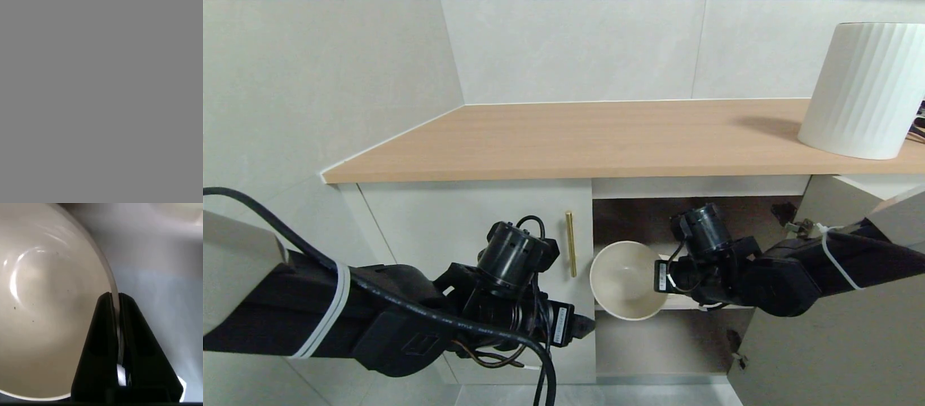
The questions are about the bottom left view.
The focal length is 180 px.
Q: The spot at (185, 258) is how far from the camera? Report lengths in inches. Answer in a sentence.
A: The z-distance from the camera to the spot at (185, 258) is 20.8 in.
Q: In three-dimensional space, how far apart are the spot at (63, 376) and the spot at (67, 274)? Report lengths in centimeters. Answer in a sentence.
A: The direct distance between the spot at (63, 376) and the spot at (67, 274) works out to 9.1 cm.
